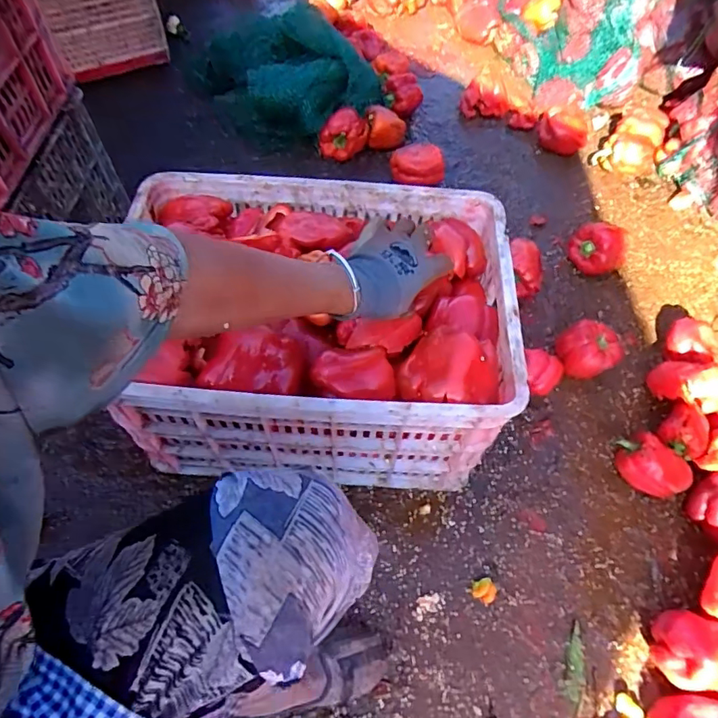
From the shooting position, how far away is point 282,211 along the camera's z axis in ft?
2.490

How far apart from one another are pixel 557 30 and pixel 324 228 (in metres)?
1.128

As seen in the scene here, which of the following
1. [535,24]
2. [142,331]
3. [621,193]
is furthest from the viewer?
[535,24]

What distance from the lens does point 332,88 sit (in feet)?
3.919

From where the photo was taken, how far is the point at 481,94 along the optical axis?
4.299 feet

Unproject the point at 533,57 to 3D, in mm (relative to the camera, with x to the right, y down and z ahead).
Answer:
(477, -824, 1393)

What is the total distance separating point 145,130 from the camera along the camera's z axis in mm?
1338

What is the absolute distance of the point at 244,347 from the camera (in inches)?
23.22

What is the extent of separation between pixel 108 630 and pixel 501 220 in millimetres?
640

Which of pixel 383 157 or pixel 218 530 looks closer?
pixel 218 530

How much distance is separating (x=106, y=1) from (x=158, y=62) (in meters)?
0.171

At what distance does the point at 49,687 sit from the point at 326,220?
58.8 centimetres

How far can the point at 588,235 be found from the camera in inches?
39.48

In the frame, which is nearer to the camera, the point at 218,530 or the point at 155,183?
the point at 218,530

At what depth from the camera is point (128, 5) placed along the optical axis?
1278mm

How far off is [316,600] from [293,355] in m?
0.309

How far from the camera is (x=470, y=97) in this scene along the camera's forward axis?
1.319m

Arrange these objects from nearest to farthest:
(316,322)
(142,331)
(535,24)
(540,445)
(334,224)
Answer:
(142,331) < (316,322) < (334,224) < (540,445) < (535,24)

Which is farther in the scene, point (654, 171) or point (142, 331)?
point (654, 171)

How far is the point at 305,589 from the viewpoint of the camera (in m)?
0.321

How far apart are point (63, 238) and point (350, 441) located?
0.448 m

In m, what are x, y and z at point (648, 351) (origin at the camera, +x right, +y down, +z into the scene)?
(0.532, -0.013, 0.936)

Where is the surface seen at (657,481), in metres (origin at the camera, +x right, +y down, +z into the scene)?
(0.452, 0.186, 0.772)
